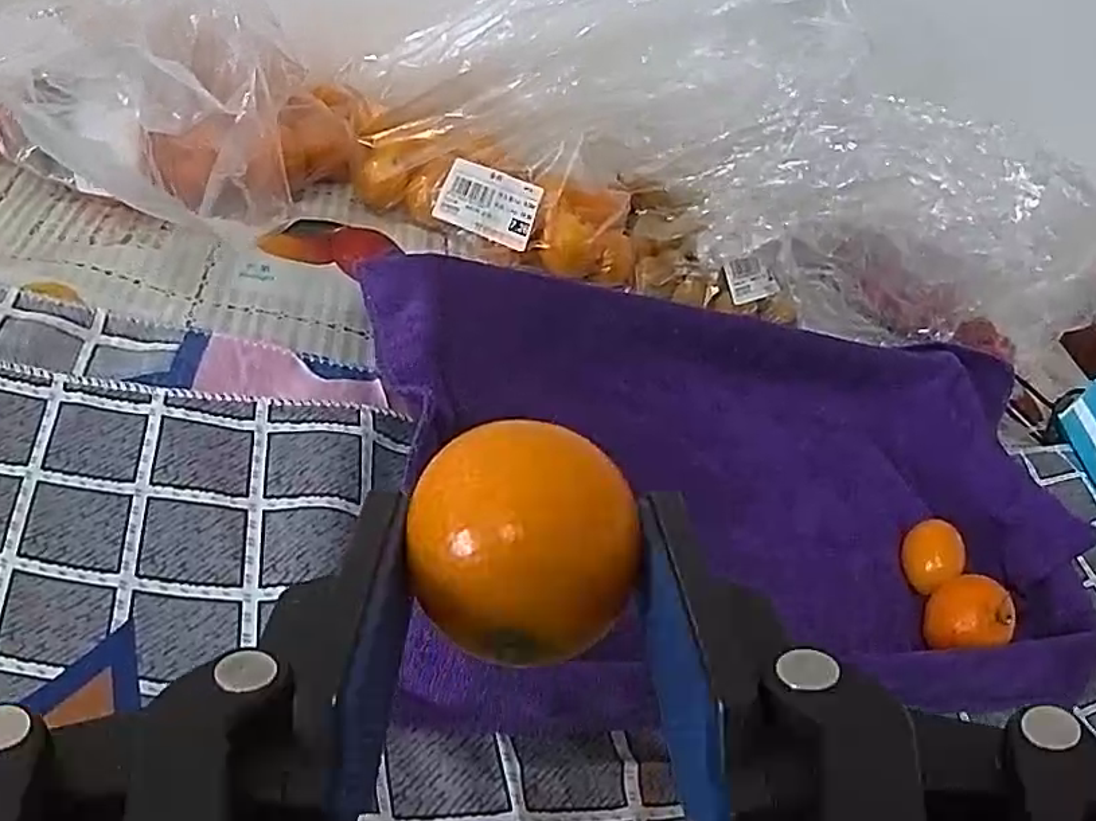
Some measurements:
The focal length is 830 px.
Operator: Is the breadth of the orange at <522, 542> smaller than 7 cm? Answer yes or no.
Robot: Yes
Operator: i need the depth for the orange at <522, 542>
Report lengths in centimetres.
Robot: 9.9 cm
